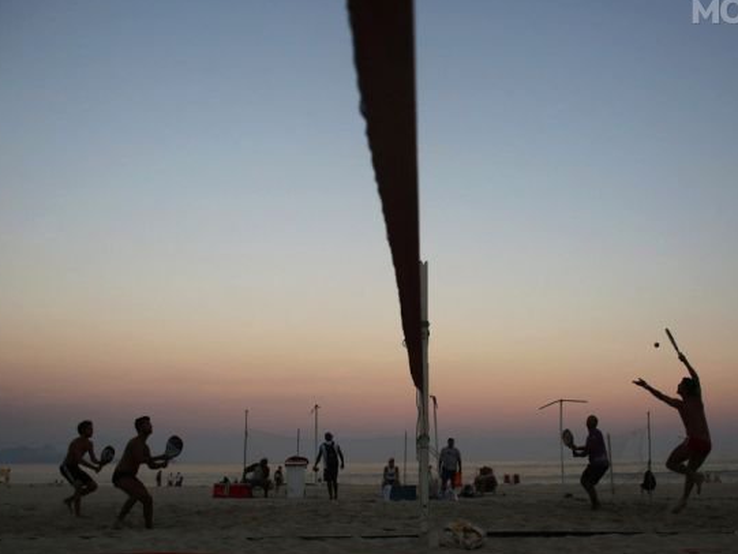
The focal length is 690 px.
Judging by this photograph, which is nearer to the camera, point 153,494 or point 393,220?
point 393,220

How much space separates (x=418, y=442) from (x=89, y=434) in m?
6.81

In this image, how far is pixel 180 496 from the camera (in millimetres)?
22207

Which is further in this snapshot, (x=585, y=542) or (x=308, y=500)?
(x=308, y=500)

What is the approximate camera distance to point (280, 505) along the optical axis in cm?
1340

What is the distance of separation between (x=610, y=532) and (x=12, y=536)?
7.02 metres

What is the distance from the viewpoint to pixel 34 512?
1259 centimetres

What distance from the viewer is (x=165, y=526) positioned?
9.75 metres

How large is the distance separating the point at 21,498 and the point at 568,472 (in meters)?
63.2

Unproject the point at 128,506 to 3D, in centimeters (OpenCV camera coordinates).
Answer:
(-332, 318, 962)

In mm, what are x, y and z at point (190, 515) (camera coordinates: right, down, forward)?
(-3018, 4026, 11708)

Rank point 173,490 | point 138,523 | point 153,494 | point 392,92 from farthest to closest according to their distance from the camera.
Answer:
1. point 173,490
2. point 153,494
3. point 138,523
4. point 392,92

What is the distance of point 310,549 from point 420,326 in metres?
2.44

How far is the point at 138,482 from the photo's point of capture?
957cm

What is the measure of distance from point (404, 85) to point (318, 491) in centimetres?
2197

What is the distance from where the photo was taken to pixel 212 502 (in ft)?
51.1

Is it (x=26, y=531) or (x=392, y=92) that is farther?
(x=26, y=531)

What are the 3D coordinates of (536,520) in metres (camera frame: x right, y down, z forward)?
(2.33, 3.37, 9.43)

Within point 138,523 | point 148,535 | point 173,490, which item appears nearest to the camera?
point 148,535

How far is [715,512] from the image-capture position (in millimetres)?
10679

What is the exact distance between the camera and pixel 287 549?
664 cm

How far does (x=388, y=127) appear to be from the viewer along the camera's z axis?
8.44 feet

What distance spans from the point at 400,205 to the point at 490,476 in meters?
18.3
